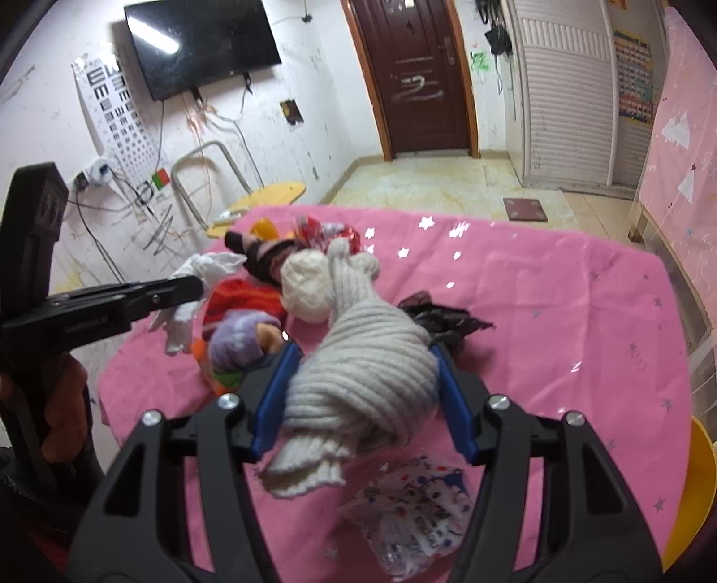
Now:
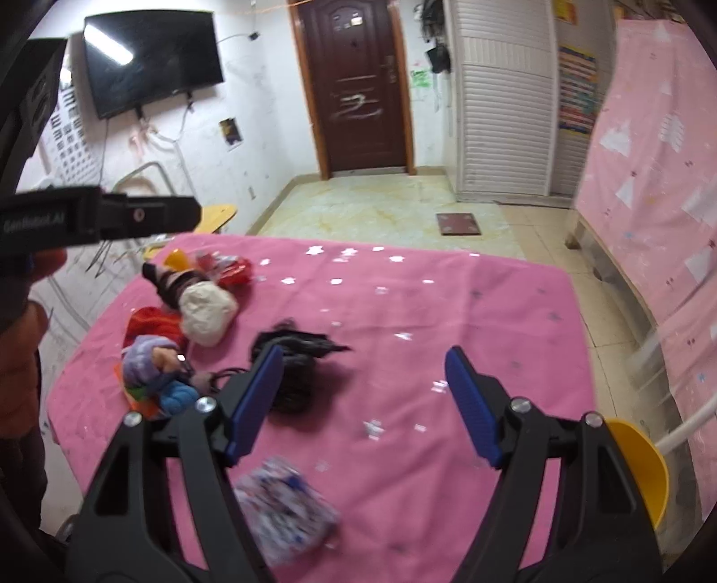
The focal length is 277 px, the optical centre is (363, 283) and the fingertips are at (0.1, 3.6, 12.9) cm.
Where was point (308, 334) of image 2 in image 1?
[449, 309]
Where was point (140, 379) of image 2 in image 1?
[237, 362]
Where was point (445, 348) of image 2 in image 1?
[575, 328]
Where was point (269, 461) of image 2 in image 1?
[426, 456]
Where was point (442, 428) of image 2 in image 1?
[582, 411]
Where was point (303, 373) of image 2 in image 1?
[456, 351]
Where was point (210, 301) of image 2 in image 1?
[320, 271]
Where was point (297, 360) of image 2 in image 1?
[449, 337]
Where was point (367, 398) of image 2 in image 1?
[509, 379]
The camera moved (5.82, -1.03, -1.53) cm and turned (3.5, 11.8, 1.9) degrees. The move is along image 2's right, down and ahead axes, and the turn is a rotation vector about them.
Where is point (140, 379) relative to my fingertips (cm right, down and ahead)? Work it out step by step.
Same point in image 1: (237, 362)
Lens distortion: too large to triangulate
Depth ≈ 14.0 cm
Right of the camera ≈ -15.9 cm
Down from the camera ≈ 6.8 cm
Offset = (right, down, depth) − fingertips = (-15.9, 6.8, 14.0) − (0.1, 3.6, 12.9) = (-16.0, 3.2, 1.1) cm
Would closing now pinch that exact spot? no
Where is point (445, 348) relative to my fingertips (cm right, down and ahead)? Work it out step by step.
Same point in image 1: (575, 328)
Lens distortion: too large to triangulate
Depth ≈ 19.4 cm
Right of the camera ≈ 6.0 cm
Down from the camera ≈ 4.8 cm
Offset = (right, down, depth) − fingertips = (6.0, 4.8, 19.4) − (0.1, 3.6, 12.9) = (5.9, 1.2, 6.5) cm
Would closing now pinch that exact spot? no
